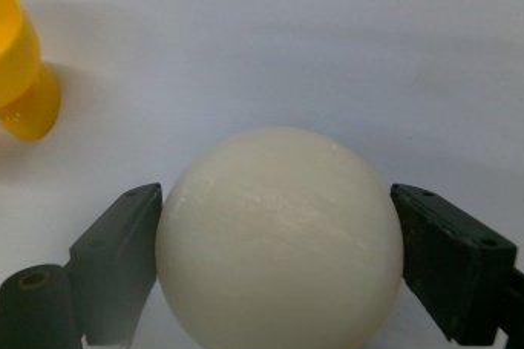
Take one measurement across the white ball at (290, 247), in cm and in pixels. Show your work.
Physical size ≈ 6.2 cm
Endpoints: (157, 247), (402, 247)
Size in the image = 402 - 157 = 245 px
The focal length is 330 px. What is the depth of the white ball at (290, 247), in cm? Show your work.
Depth = focal length * physical size / size in the image = 330 * 6.2 / 245 = 8.4 cm
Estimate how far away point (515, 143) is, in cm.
14.8
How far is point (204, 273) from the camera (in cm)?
7.9
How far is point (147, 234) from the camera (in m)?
0.084
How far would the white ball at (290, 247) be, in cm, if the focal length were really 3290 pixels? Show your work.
Depth = focal length * physical size / size in the image = 3290 * 6.2 / 245 = 83.3 cm
